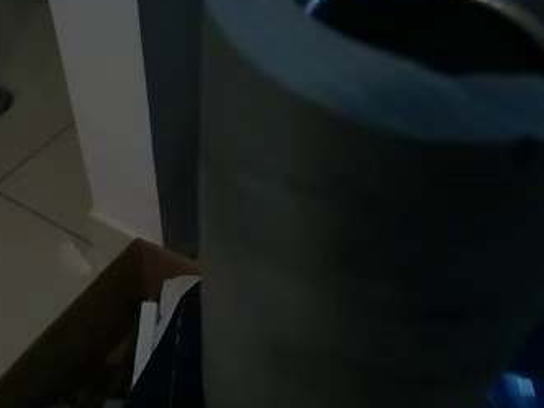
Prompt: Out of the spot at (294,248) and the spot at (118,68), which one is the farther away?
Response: The spot at (118,68).

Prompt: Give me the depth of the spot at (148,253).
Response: Roughly 92.2 cm.

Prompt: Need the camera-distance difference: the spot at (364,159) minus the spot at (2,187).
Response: Roughly -120.4 cm.

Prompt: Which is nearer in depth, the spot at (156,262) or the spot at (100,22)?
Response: The spot at (100,22).

